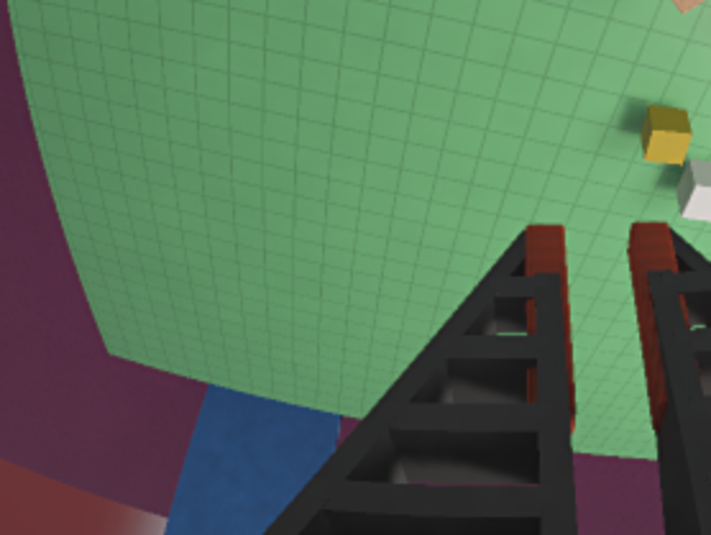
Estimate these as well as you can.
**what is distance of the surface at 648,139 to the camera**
Estimated at 36.2 centimeters.

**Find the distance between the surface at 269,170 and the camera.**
The camera is 47.4 centimeters from the surface at 269,170.

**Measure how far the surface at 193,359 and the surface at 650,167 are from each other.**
Around 49.8 centimeters, point to point.

